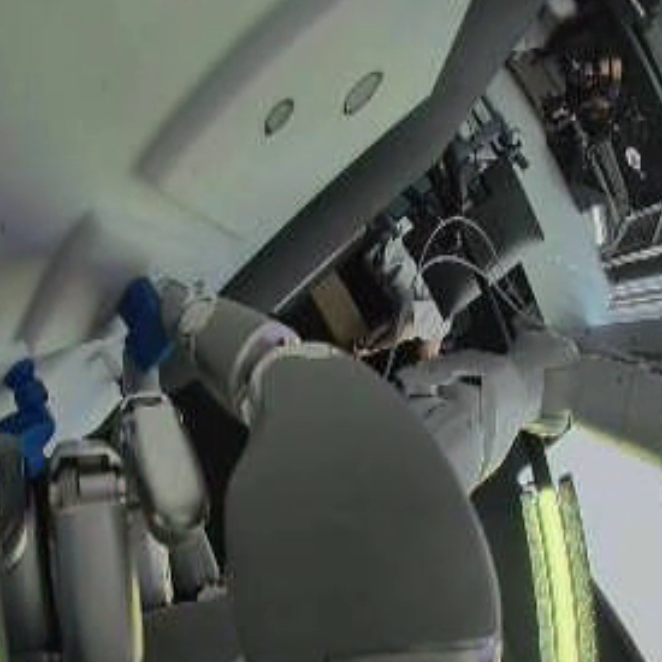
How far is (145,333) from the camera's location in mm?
111

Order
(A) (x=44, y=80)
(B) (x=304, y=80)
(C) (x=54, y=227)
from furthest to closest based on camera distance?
1. (B) (x=304, y=80)
2. (C) (x=54, y=227)
3. (A) (x=44, y=80)

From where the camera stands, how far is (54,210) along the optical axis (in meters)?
0.06

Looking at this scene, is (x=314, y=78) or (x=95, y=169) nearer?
(x=95, y=169)

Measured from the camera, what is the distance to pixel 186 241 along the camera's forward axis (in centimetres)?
13.0

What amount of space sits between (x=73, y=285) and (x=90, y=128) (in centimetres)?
4.4

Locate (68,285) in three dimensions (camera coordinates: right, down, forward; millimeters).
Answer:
(-78, -15, 78)

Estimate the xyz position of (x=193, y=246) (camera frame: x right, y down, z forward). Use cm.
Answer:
(-6.0, -3.3, 13.9)

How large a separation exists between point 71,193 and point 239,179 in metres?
0.07

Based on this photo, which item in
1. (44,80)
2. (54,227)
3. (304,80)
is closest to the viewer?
(44,80)

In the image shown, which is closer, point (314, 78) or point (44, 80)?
point (44, 80)

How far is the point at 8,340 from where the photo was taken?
7.4 cm

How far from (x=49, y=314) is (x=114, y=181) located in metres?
0.04

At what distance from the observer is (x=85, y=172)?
0.210ft

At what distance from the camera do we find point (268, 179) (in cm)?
14.0

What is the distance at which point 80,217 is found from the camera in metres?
0.07

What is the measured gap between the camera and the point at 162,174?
0.08 m

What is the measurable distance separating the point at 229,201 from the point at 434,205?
0.69 m

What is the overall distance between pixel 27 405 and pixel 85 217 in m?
0.07

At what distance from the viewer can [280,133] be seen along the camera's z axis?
0.12 meters

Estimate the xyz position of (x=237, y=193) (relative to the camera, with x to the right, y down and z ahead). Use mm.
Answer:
(-36, -46, 127)

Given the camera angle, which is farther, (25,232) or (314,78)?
(314,78)

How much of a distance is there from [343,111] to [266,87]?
0.06 meters
